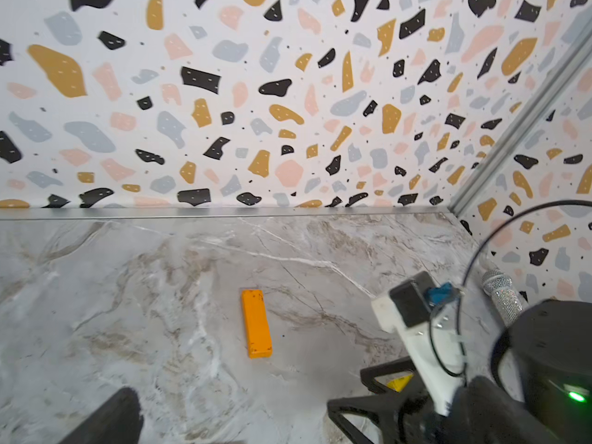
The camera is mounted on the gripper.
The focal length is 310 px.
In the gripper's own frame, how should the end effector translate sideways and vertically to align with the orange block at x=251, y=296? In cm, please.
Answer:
Left by 5.4 cm and down by 19.2 cm
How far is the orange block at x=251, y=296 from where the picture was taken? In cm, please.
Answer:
43.3 cm
